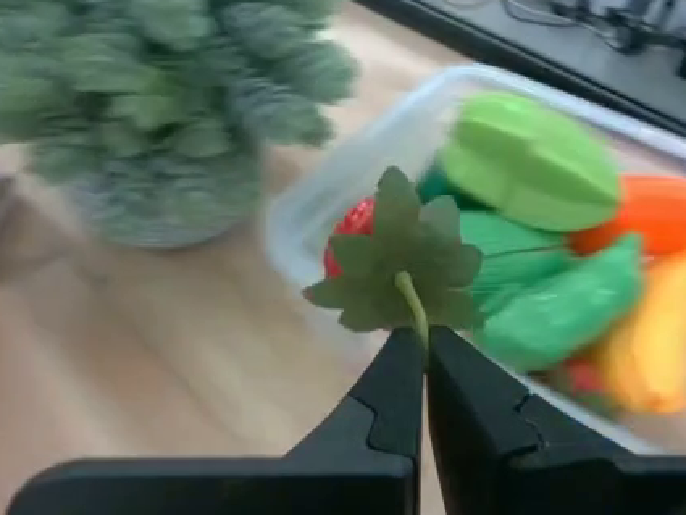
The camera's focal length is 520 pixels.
<question>i need the depth for pixel (x=160, y=180)
Roughly is fine.</question>
<answer>19 cm</answer>
<question>Figure out whether pixel (x=271, y=50) or pixel (x=373, y=18) is nearer the camera.</question>
<answer>Pixel (x=271, y=50)</answer>
<question>nearer the camera? pixel (x=444, y=47) or pixel (x=504, y=212)</question>
<answer>Pixel (x=504, y=212)</answer>
